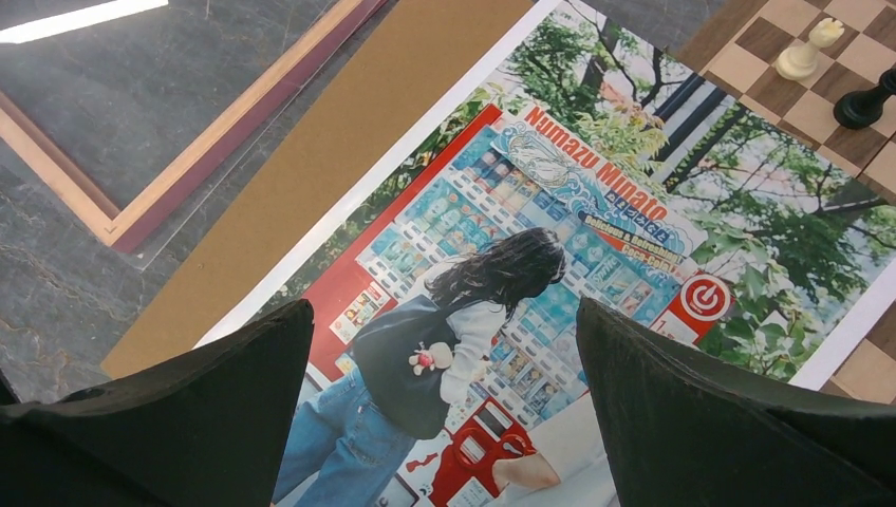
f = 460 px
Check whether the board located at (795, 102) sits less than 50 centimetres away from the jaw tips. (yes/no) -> Yes.
